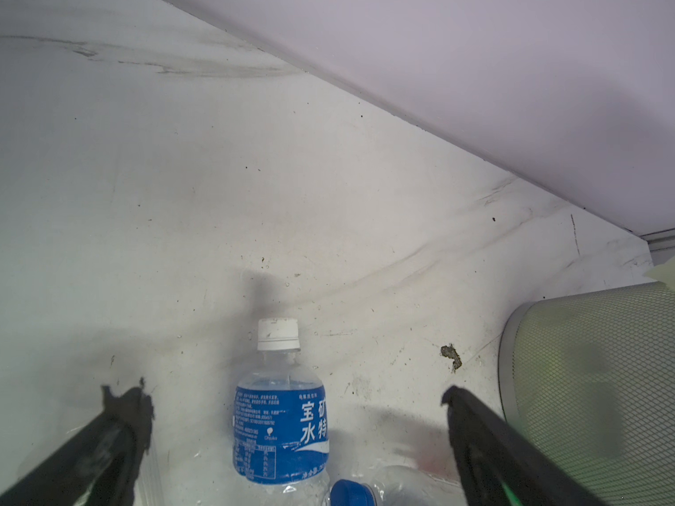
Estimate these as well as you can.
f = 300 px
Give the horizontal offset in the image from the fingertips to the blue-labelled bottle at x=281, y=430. 1.3 centimetres to the left to line up with the blue-labelled bottle at x=281, y=430.
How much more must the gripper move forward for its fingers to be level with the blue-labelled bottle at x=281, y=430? It's 4.8 centimetres.
